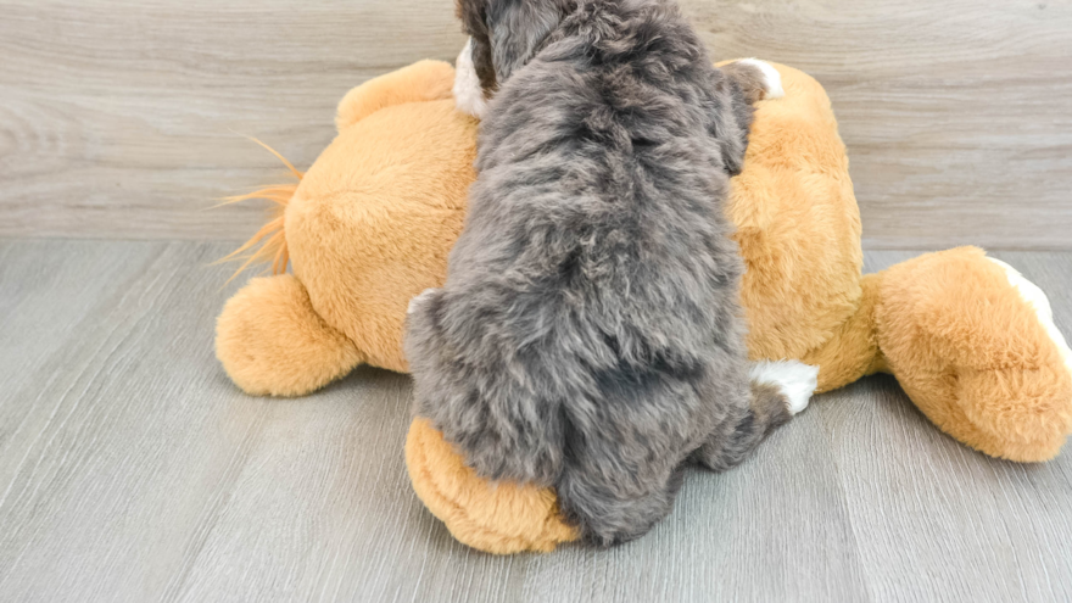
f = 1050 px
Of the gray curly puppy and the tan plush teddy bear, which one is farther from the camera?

Farther: the tan plush teddy bear

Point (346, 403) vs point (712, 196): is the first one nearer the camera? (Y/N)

N

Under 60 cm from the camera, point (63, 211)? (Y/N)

N

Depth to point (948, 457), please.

Looks like 58.5 cm.

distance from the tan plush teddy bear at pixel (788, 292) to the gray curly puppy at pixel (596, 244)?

approx 14.3 cm

